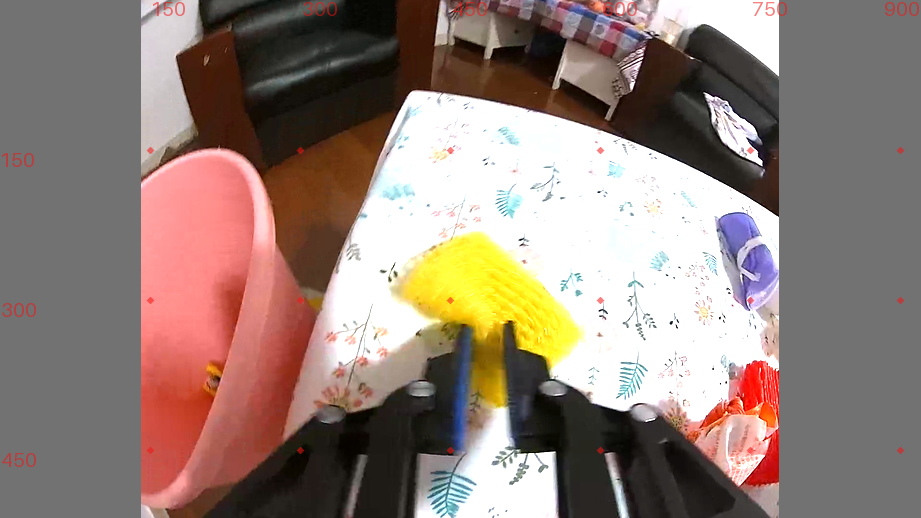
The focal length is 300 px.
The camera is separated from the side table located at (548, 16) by 108.1 cm.
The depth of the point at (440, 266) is 14.3 cm.
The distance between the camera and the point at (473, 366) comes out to 12.3 cm.
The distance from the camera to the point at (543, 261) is 16.4 cm.
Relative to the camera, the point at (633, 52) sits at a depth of 90.1 cm.
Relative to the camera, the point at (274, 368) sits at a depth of 10.1 cm.
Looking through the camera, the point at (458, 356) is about 9.7 cm away.
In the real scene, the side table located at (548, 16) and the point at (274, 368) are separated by 168.7 cm, point to point.
